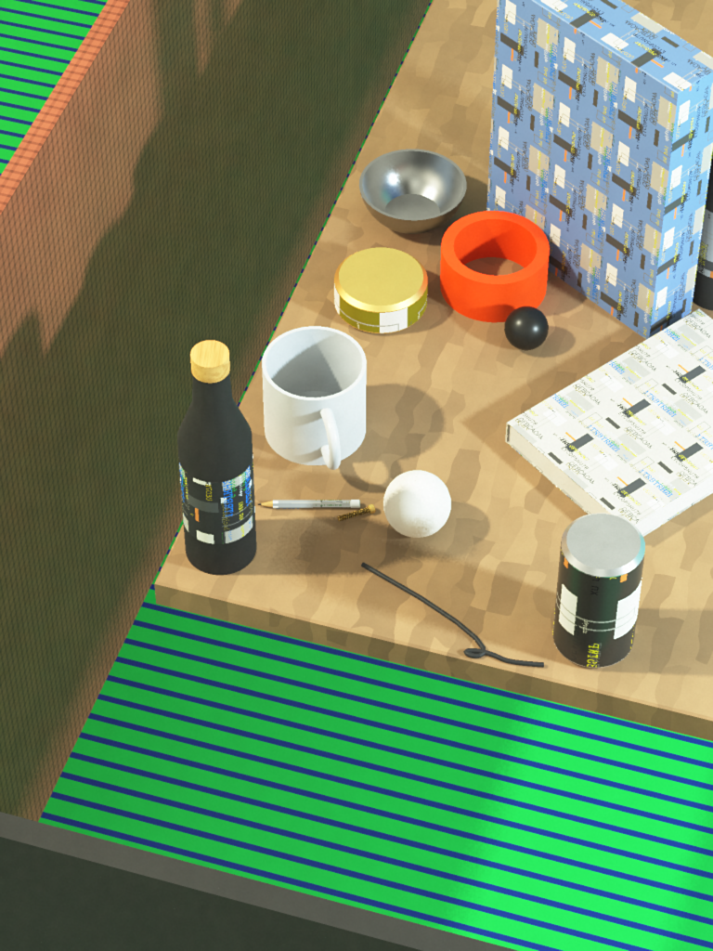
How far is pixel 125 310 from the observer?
8.958 ft

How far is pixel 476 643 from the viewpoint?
6.968 feet

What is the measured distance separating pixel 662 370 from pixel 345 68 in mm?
1227

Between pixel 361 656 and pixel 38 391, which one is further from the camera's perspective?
pixel 361 656

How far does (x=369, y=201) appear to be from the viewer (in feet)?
7.97

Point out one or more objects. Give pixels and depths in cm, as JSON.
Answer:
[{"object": "mug", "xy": [314, 396], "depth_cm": 230.9}, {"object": "pencil", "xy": [313, 503], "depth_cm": 222.0}]

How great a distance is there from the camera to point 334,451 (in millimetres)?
2196

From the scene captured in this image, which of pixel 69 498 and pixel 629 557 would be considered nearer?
pixel 629 557

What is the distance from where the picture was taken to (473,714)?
293.7cm

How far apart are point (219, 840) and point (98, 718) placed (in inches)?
8.57

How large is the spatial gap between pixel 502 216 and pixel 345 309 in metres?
0.17

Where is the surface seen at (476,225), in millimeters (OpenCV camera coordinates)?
(111, -230, 2402)

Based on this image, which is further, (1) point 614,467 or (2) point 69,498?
(2) point 69,498

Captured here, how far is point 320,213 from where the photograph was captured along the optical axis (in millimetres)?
3458

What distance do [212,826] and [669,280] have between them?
872 millimetres

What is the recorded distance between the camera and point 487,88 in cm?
260.2

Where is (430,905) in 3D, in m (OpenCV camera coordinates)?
(0.078, 0.457, 2.767)

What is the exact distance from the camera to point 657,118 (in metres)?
2.19
